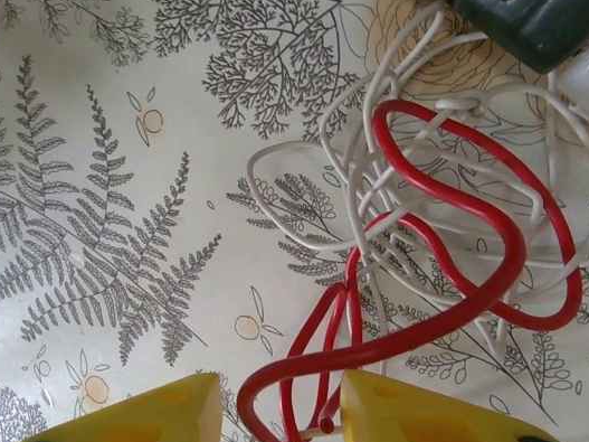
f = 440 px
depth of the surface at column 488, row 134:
116 millimetres.
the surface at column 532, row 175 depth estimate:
113 millimetres.
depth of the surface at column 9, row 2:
150 millimetres.
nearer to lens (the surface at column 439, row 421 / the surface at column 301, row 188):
The surface at column 439, row 421.
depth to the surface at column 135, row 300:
148 millimetres.
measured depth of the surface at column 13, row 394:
167 millimetres.
